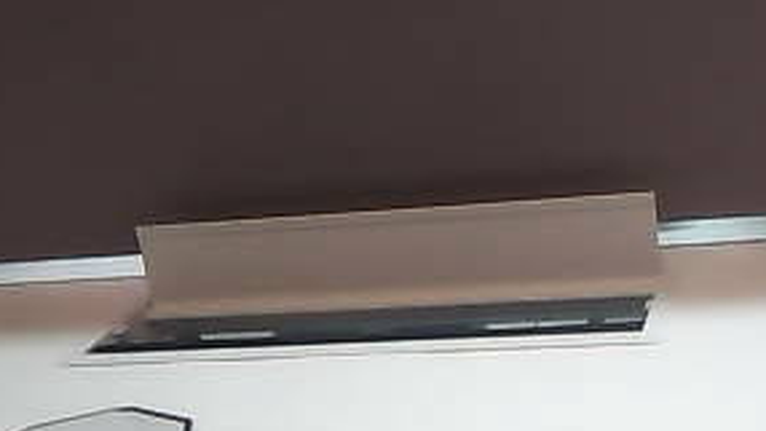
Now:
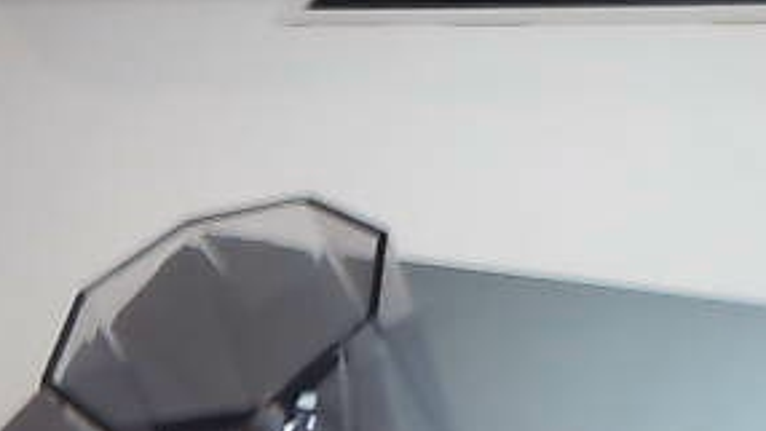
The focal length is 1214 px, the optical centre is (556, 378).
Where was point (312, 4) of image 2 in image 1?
[90, 350]
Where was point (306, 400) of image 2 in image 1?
out of view
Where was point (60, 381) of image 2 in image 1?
out of view
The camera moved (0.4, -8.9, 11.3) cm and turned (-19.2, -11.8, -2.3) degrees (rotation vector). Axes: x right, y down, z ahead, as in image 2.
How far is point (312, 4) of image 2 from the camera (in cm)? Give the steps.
In image 1: (90, 350)
Lens distortion: small
Without the rotation = (90, 350) rotated by (19.2, 11.8, 2.3) degrees = (350, -78)
Shift in y = -78 - 4 = -82 px
Pixels from centre = -78 - 378 = -456 px
Depth = (focal length × move down - pixels from centre × move ahead) / shift = (1214 × (-8.9) - (-456) × 11.3) / (-82) = (-10804.6 - (-5152.8)) / (-82) = -5651.8 / (-82) = 68.9 cm
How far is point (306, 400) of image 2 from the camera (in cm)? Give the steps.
In image 1: out of view, so can't triangulate
Estimated depth ≈ 24.9 cm
